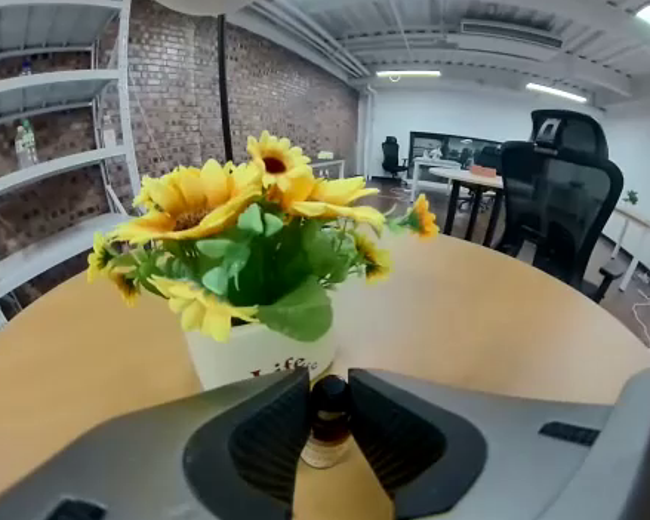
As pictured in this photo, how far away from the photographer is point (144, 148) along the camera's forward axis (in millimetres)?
1433

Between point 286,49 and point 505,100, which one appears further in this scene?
point 505,100

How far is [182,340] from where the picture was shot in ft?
0.70

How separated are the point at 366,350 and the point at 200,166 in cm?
240.9

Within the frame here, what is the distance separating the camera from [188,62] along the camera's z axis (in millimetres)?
1465

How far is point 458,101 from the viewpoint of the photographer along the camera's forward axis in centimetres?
379.1

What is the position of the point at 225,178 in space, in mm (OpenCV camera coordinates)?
(-58, -47, 120)

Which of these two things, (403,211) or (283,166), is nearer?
(283,166)

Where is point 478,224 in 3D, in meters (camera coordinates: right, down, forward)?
(2.177, -0.494, 2.787)

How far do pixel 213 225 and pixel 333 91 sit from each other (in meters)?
5.04

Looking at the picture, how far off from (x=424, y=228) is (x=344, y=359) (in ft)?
0.46

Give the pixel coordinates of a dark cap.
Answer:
(330, 394)

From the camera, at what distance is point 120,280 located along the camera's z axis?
0.13 metres

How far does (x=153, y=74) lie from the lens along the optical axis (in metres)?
1.25

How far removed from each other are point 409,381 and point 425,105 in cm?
577.2

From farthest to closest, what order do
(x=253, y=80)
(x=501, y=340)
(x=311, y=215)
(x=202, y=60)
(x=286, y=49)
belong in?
(x=286, y=49)
(x=253, y=80)
(x=202, y=60)
(x=501, y=340)
(x=311, y=215)

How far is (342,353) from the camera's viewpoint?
21.0cm

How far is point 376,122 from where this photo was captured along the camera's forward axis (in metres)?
4.72
